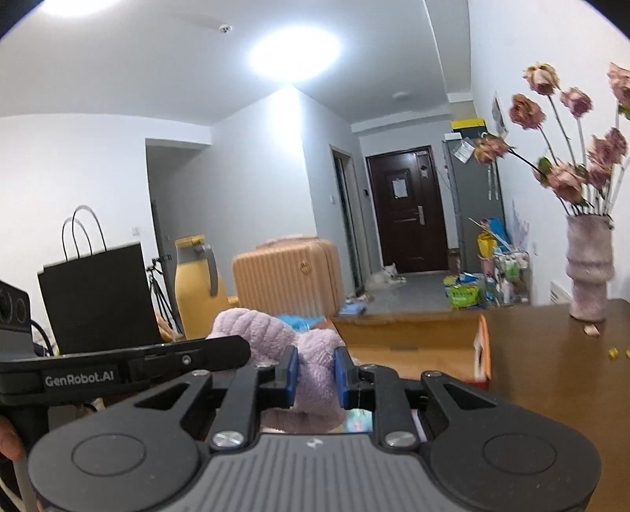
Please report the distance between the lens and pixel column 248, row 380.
around 9 cm
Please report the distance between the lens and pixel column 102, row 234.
around 221 cm
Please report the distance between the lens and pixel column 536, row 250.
around 150 cm
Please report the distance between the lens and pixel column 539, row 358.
around 40 cm
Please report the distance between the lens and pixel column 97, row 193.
around 213 cm
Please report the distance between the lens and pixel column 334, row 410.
around 13 cm
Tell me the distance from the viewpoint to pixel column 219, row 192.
around 350 cm
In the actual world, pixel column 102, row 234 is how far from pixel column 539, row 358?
around 309 cm
